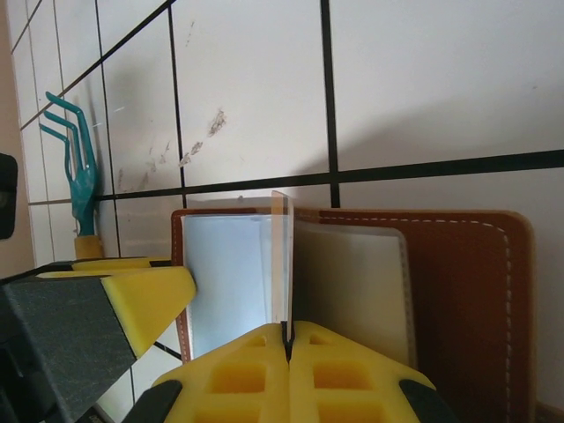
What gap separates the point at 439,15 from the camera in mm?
92

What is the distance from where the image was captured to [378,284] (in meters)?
0.091

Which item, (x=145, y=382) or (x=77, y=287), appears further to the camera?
(x=145, y=382)

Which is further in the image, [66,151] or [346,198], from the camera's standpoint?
[66,151]

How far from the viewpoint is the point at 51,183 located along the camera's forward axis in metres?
0.382

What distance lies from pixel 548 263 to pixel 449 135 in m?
0.039

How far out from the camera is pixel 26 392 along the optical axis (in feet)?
0.461

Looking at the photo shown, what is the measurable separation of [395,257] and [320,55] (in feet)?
0.246

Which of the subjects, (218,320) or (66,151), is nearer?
(218,320)

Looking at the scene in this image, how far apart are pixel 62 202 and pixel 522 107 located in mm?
400

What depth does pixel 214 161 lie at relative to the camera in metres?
0.168

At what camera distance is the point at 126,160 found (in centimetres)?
23.9

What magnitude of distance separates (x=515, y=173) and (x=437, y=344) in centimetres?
4.9

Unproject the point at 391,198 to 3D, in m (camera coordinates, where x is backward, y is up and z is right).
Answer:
(-0.107, 0.005, 0.034)

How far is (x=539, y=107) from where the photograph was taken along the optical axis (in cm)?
7.9

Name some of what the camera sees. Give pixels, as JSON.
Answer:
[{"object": "inner leaf", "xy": [280, 256]}]

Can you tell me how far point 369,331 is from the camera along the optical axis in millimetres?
94

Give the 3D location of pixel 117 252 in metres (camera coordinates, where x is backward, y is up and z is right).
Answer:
(-0.264, -0.028, -0.125)
